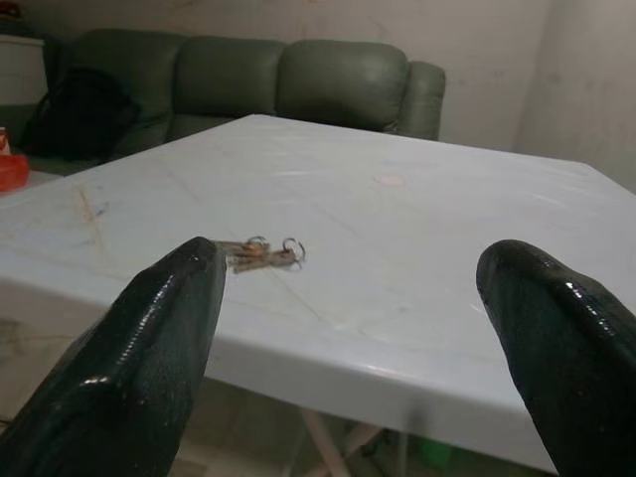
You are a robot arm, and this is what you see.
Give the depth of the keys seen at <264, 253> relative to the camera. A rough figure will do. 35 cm.
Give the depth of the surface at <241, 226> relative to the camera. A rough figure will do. 41 cm.
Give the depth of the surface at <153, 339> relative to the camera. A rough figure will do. 6 cm.
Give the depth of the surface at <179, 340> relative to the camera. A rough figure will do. 7 cm.
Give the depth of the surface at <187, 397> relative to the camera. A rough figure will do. 8 cm.
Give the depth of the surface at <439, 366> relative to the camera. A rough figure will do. 25 cm.
